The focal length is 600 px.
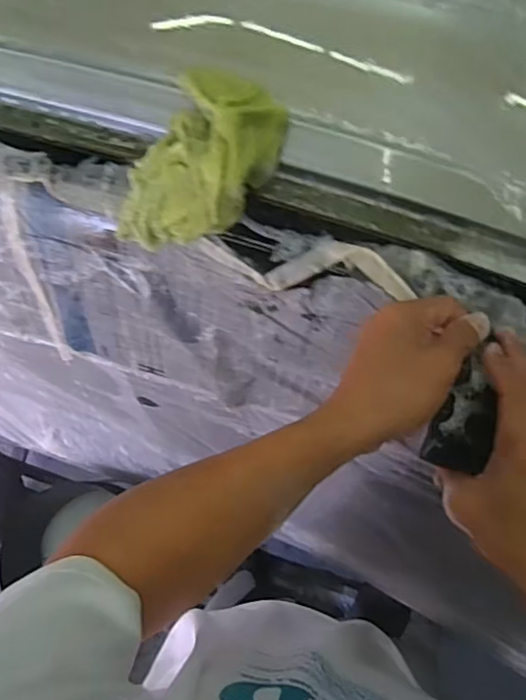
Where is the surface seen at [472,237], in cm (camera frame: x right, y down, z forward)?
(18.2, -9.4, 55.3)

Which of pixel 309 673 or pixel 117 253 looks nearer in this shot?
pixel 309 673

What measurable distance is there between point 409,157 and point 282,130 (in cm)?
11.3

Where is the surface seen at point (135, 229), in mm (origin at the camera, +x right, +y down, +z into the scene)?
(-115, -103, 546)

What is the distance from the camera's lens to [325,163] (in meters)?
0.56

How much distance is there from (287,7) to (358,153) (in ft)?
0.48

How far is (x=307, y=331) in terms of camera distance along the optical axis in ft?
1.93

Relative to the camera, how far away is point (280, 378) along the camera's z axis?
664 millimetres

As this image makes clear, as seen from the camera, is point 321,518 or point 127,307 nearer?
point 127,307

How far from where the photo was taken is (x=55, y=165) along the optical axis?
56.2cm

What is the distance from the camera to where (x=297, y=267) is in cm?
54.5

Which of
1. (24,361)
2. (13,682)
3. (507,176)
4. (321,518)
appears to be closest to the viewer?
(13,682)

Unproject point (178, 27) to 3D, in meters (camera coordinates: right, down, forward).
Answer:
(-0.078, -0.286, 0.582)

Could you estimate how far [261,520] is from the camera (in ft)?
1.24

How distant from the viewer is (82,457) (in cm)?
107.2

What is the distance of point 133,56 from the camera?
0.59 metres

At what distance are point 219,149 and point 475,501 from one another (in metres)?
0.33

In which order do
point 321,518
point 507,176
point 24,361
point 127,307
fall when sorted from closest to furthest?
1. point 507,176
2. point 127,307
3. point 24,361
4. point 321,518

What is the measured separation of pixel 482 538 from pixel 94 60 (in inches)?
21.18

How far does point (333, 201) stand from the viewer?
574 millimetres

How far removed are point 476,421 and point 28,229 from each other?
17.89 inches

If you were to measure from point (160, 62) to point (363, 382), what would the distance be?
37.9 centimetres
